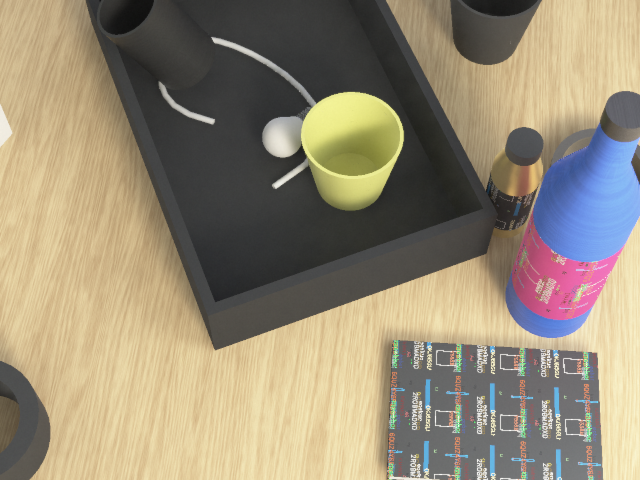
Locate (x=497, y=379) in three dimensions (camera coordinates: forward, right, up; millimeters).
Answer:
(998, 150, -118)

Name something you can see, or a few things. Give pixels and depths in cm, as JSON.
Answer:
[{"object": "bottle", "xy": [578, 226], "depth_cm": 86.1}, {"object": "book", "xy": [493, 413], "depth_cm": 98.4}]

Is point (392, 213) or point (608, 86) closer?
point (392, 213)

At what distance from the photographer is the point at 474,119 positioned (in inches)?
44.67

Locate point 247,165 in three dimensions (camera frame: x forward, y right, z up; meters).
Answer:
(1.106, -0.068, 0.070)

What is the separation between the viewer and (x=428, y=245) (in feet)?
3.290

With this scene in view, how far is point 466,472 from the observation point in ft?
3.152

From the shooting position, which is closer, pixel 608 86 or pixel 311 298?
pixel 311 298

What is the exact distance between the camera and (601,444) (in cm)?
97.2

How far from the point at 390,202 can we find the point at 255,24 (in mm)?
242

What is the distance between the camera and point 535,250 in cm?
92.7

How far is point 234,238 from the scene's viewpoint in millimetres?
1071

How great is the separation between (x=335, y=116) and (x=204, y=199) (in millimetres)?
144

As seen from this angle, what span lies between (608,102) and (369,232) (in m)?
0.337

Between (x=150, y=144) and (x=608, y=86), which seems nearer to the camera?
(x=150, y=144)

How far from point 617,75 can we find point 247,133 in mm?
368

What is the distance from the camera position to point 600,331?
1.034 meters

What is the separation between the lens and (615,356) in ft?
3.356
